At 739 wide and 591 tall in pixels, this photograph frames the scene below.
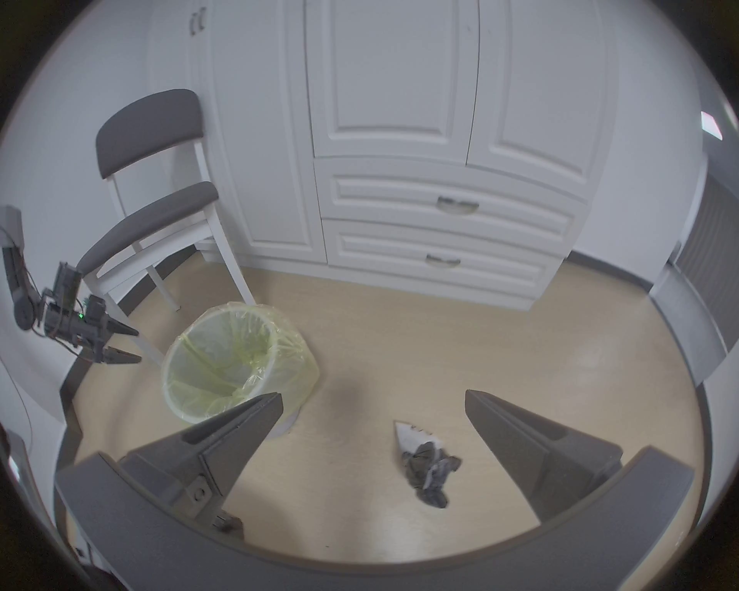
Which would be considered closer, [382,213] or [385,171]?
[385,171]

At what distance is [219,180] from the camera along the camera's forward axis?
1.849ft

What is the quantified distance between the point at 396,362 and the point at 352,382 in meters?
0.133

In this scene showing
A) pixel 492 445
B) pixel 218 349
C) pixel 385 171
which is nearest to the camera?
pixel 492 445

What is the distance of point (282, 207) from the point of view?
0.606 m

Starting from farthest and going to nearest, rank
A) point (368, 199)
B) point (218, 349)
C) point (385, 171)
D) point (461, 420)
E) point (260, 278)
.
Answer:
point (260, 278) → point (368, 199) → point (385, 171) → point (461, 420) → point (218, 349)

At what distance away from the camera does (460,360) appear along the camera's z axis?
0.530 metres

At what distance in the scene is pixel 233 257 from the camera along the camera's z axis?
1.401 feet

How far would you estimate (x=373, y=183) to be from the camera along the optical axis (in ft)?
1.620

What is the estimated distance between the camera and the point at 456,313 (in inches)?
26.17

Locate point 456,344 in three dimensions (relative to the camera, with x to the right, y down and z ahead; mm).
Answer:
(266, 150, 571)

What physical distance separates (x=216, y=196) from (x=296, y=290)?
463 mm

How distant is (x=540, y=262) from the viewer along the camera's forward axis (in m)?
0.509

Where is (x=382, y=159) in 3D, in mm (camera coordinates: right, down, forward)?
(33, -344, 444)

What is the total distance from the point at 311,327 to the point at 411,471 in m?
0.480

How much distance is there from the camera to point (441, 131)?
0.368 metres

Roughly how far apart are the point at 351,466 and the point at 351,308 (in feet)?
1.537

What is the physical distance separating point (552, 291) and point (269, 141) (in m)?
1.288

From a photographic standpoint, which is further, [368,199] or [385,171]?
[368,199]

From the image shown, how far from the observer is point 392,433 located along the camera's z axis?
398mm

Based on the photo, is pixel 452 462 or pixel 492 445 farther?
pixel 452 462

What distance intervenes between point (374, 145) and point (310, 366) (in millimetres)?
524

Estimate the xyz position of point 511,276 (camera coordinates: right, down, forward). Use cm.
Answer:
(47.0, -6.4, 57.2)
